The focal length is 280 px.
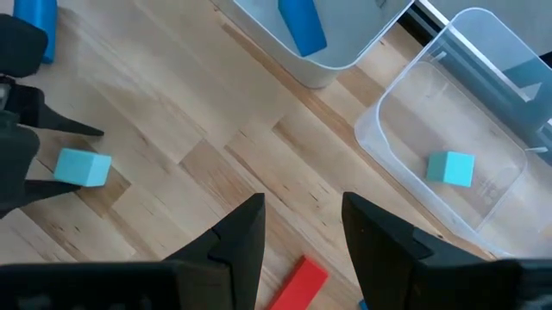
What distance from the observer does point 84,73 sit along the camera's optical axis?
278 millimetres

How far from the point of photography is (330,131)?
300mm

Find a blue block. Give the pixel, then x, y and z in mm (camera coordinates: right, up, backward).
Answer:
[303,25], at (23, 135, -288)

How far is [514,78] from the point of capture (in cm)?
26.3

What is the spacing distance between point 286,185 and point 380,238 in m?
0.220

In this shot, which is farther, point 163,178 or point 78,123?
point 163,178

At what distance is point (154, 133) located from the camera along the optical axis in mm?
281

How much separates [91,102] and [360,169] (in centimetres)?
28.5

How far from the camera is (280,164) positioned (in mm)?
292

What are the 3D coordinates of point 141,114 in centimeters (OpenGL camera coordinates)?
(-14.2, 4.2, -28.1)

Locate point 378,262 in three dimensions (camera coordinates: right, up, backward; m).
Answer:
(0.026, -0.029, -0.075)

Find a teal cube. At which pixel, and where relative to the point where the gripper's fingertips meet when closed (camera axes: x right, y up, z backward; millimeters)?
(451, 168), offset (153, 6, -157)

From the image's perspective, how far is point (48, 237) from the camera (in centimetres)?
26.5

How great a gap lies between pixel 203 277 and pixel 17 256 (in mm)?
331

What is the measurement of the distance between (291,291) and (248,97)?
0.198 meters

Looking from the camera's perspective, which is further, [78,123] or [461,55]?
[461,55]

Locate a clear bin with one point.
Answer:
(482, 52)

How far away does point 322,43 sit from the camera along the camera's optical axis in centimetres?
29.5

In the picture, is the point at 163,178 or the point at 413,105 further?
the point at 413,105

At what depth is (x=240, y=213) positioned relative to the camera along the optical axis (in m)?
0.085
